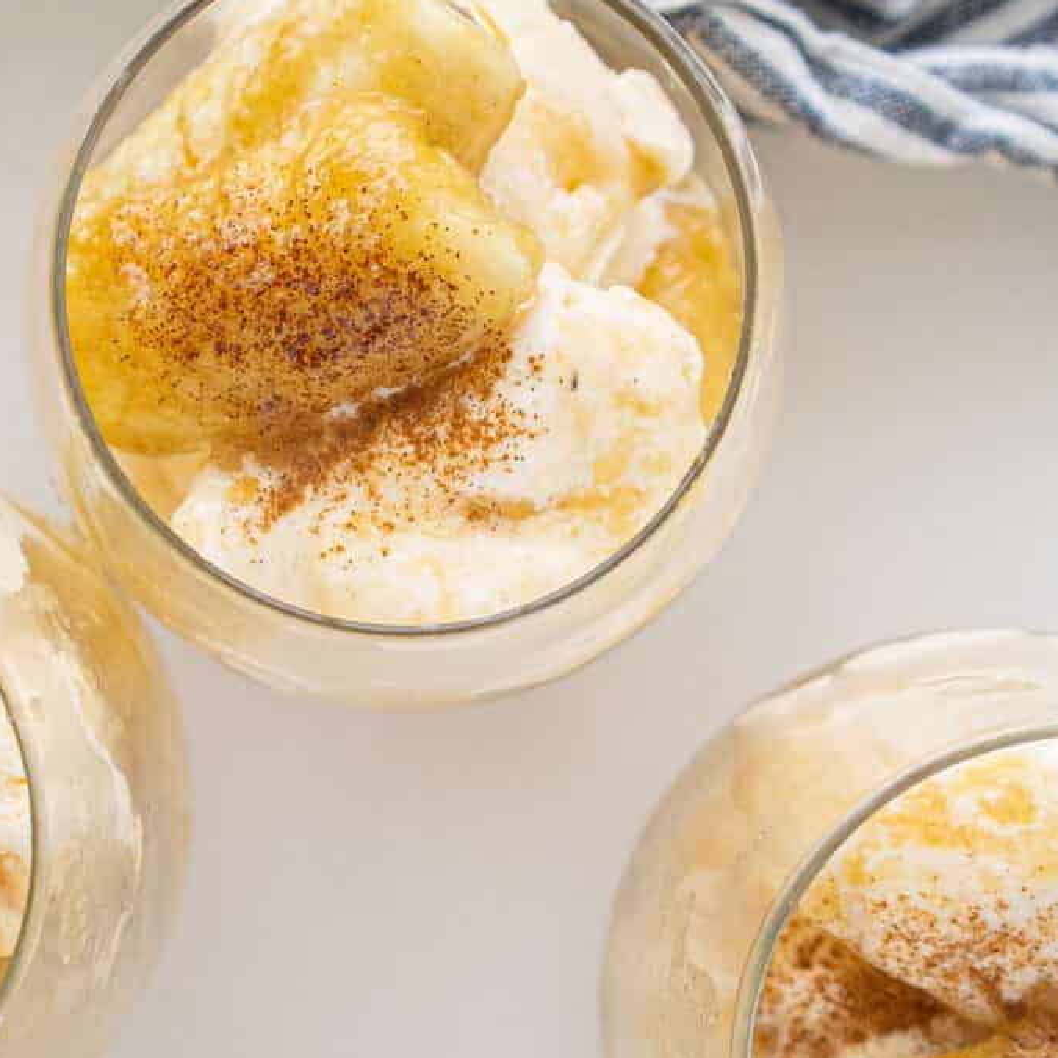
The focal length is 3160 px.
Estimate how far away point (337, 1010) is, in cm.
46.7
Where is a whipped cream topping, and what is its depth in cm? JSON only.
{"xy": [512, 406], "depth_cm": 38.0}
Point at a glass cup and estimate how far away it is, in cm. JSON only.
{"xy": [501, 631], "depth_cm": 38.4}
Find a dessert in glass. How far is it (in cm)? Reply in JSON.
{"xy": [409, 316], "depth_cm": 37.3}
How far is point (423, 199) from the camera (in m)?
0.37
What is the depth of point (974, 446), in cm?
46.4
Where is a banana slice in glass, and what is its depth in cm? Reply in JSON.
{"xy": [287, 279], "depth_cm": 37.3}
